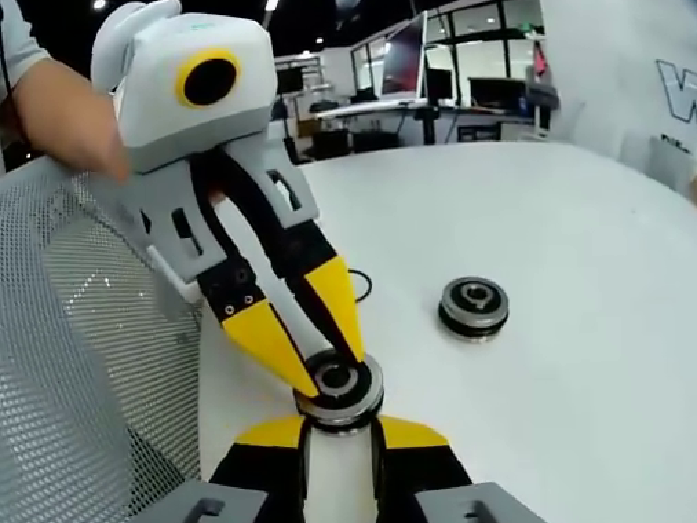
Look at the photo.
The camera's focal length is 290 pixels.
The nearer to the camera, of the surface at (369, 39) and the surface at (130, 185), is the surface at (130, 185).
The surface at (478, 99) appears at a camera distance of 92.7 inches.
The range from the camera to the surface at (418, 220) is 11.1 inches.
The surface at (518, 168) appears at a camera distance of 16.9 inches.
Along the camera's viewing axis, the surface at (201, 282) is 4.2 inches out.
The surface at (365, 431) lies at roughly 4.6 inches from the camera.
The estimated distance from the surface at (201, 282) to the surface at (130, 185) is 2.3 inches.
